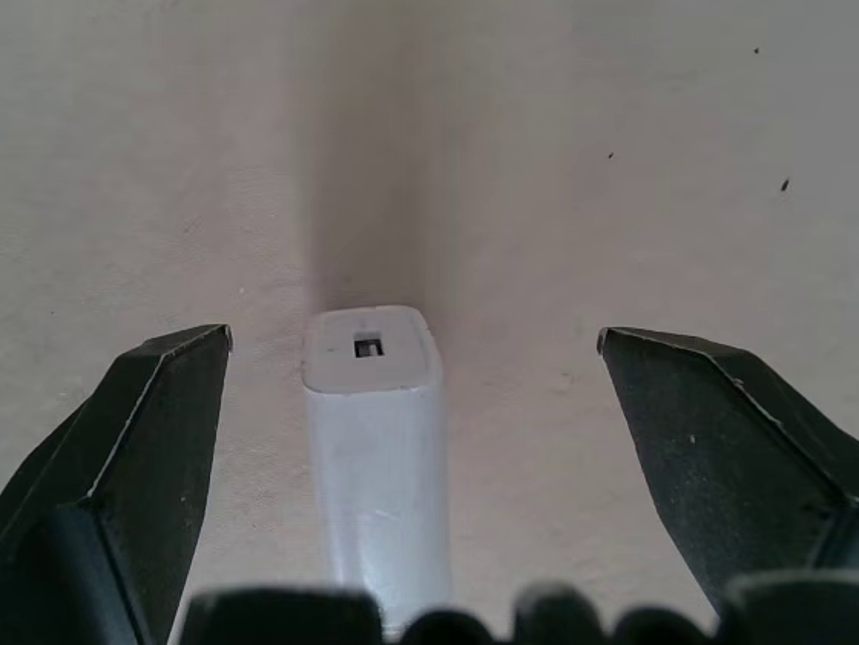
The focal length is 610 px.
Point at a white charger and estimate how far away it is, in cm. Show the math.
Pixel: (373, 378)
Edges: (315, 476), (445, 462)
Apparent size = √((445 - 315)² + (476 - 462)²) = 131 px
True size ≈ 2.4 cm
Distance = focal length × true size / apparent size = 610 × 2.4 / 131 = 11.2 cm
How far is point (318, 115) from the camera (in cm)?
12.4
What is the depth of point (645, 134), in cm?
13.1
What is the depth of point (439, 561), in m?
0.11
